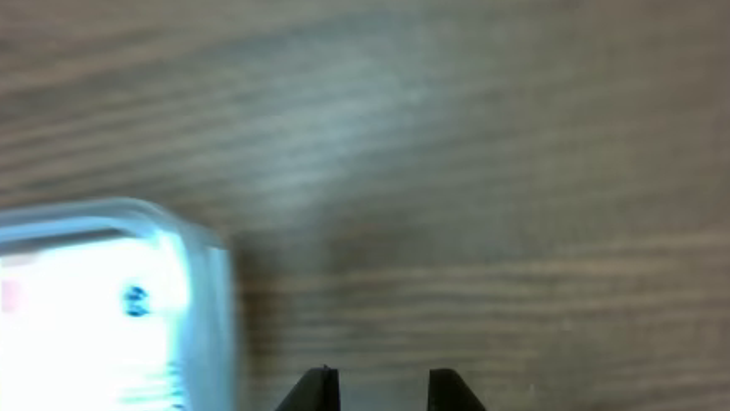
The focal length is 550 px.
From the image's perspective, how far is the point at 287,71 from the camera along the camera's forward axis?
0.815ft

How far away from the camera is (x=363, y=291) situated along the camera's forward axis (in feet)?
0.826

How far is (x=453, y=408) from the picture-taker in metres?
0.077

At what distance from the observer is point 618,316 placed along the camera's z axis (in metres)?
0.257

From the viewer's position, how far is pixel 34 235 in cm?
24.5

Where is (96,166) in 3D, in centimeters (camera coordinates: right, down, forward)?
(-12.1, -1.7, 24.6)

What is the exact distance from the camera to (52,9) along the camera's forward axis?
24.4 cm

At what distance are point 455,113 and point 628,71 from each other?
0.280 ft

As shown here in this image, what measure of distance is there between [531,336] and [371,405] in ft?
0.267

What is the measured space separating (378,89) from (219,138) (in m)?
0.076

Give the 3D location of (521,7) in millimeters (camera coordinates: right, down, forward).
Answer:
(73, -93, 252)

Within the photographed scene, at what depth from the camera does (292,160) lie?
249 mm

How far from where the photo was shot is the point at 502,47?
0.826 ft

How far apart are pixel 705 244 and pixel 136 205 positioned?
267mm

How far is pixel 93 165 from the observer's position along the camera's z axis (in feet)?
0.806

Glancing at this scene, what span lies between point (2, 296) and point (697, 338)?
30.2 centimetres

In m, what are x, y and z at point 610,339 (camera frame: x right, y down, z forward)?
(0.117, 0.064, 0.257)

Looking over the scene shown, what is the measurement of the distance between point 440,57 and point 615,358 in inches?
6.48
